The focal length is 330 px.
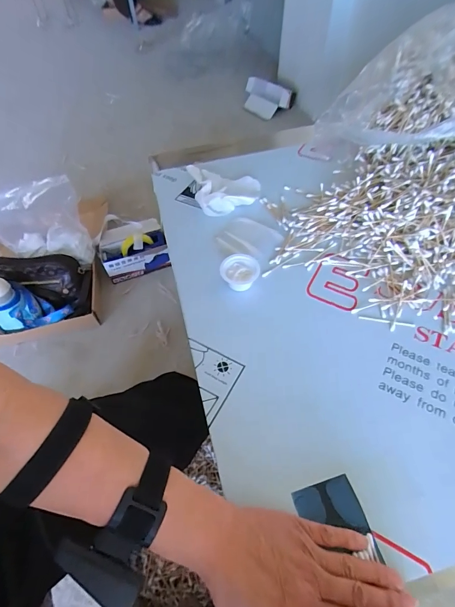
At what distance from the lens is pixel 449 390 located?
379 millimetres

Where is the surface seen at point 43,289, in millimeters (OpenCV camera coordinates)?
(-522, -40, 941)

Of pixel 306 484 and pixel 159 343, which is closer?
pixel 306 484

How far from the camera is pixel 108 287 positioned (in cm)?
103.1

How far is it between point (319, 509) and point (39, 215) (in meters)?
0.947

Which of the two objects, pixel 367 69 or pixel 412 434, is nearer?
pixel 412 434

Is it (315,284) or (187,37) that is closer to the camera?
(315,284)

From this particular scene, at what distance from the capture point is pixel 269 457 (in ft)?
1.142

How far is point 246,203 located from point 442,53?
366mm

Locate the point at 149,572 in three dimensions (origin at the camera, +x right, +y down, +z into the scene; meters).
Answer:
(-0.134, 0.465, 0.572)

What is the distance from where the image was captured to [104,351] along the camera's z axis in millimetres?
942

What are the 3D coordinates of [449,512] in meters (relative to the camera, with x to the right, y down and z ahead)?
(0.211, 0.199, 0.315)

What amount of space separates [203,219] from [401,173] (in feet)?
1.036

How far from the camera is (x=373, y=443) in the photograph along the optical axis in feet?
1.157

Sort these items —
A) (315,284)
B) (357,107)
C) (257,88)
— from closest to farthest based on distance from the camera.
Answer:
1. (315,284)
2. (357,107)
3. (257,88)

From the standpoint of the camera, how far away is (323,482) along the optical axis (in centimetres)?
33.1

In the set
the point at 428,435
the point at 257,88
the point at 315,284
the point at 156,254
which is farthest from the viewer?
the point at 257,88

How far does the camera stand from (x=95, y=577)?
0.798ft

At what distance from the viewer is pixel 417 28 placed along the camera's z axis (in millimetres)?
525

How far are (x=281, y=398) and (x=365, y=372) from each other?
108mm

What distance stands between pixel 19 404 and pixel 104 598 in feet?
0.506

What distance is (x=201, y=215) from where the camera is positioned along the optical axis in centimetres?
57.0

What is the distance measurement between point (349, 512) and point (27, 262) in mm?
945
